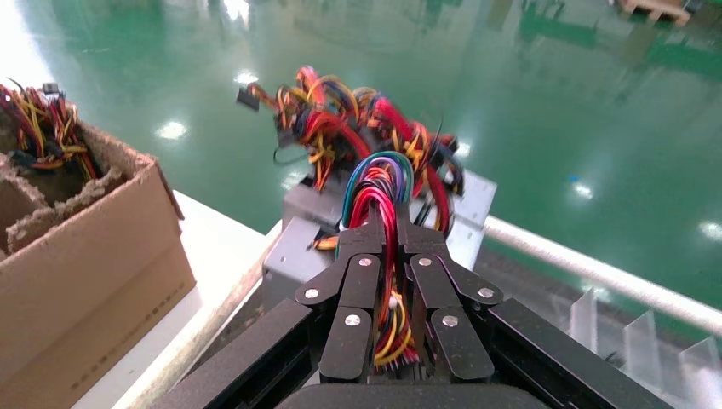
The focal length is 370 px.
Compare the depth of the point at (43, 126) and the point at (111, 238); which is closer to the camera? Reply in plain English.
The nearer one is the point at (111, 238).
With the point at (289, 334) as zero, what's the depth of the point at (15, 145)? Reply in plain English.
40.4 cm more distance.
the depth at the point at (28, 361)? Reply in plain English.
About 36.9 cm.
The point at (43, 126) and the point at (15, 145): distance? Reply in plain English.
Roughly 4.6 cm.
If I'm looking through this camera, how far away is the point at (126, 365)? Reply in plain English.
48.7 cm, roughly.
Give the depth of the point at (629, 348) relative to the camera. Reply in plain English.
It's roughly 43.4 cm from the lens.
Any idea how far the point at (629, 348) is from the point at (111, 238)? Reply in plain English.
Roughly 60.5 cm in a straight line.
